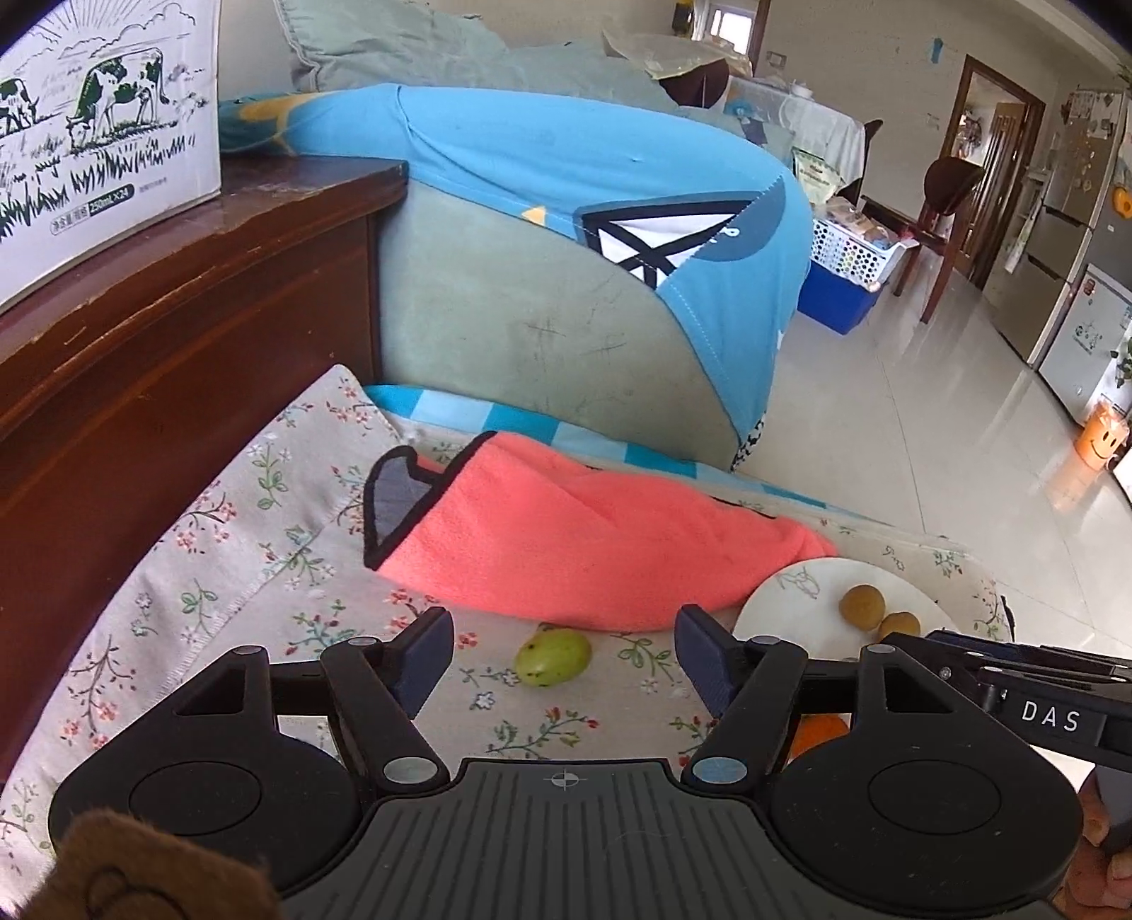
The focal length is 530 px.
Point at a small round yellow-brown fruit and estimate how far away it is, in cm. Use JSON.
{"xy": [862, 605], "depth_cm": 28.3}
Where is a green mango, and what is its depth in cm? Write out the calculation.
Position in the image: (552, 656)
Opposite edges: (516, 654), (589, 660)
Span in pixels = √((589 - 516)² + (660 - 654)²) = 73 px
Actual span ≈ 3.5 cm
Depth = focal length · actual span / span in pixels = 530 · 3.5 / 73 = 25.4 cm
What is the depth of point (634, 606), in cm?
27.7
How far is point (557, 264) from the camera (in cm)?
34.5
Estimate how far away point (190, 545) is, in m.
0.234
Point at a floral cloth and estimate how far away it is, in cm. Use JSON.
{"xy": [261, 563], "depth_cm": 26.5}
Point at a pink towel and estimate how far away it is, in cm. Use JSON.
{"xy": [524, 531], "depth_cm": 28.7}
